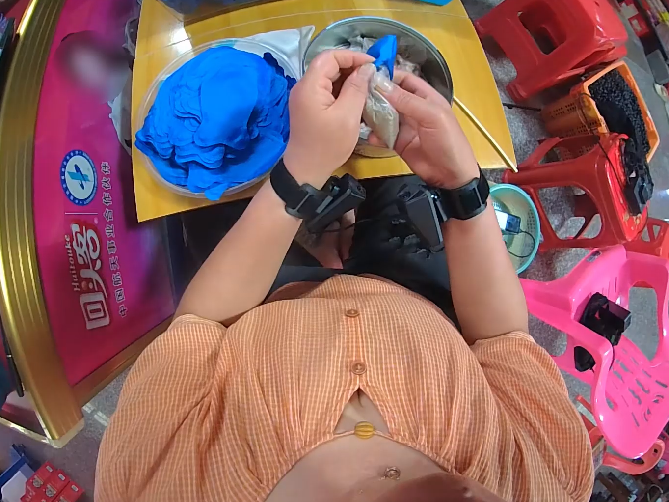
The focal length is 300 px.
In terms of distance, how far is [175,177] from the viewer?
0.345 metres

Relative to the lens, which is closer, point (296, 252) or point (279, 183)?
point (279, 183)

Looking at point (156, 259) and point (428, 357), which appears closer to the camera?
point (428, 357)

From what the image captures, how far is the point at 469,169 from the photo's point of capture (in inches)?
10.20

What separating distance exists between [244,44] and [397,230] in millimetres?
362

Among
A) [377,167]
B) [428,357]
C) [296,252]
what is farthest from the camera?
[296,252]

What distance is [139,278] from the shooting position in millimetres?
482

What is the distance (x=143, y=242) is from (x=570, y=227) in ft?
4.565

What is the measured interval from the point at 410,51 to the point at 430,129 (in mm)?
224

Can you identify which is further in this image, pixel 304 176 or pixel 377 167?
pixel 377 167

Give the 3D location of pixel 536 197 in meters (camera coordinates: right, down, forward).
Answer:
(0.637, -0.174, 0.779)

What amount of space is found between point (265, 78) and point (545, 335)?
1.243m

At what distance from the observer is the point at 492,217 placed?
288mm

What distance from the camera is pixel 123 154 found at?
0.439 metres

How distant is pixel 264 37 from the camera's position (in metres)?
0.356

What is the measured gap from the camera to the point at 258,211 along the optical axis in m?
0.278

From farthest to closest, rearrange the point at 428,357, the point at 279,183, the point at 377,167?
the point at 377,167
the point at 279,183
the point at 428,357

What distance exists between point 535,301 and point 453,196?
2.243 feet

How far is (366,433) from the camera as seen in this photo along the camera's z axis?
191mm

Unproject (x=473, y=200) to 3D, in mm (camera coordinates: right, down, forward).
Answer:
(134, -50, 266)

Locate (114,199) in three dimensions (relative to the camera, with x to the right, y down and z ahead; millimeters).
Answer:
(-380, -95, 417)

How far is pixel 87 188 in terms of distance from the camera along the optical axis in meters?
0.342

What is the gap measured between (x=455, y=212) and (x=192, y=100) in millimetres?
327
